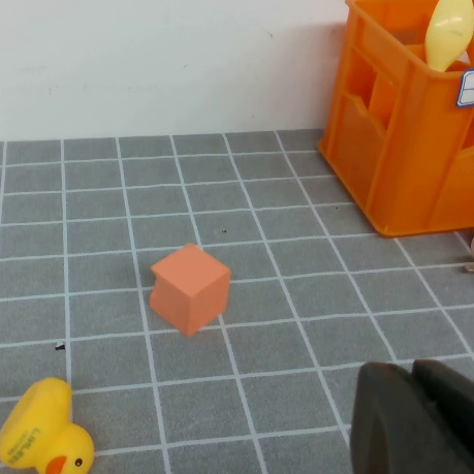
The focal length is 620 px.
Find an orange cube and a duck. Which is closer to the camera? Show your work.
Orange cube: at (192, 282), depth: about 37.2 cm
Duck: at (36, 437), depth: about 29.2 cm
Compare the depths: 29.2 < 37.2
Closer: duck
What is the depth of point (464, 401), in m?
0.09
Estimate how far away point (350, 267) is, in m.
0.44
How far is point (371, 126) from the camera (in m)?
0.46
